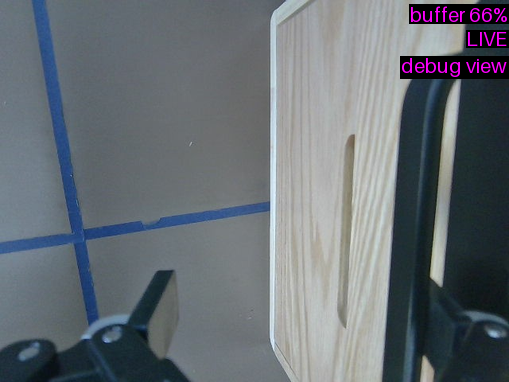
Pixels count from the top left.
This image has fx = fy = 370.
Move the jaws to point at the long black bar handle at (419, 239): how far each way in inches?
1.6 in right; 1.2 in up

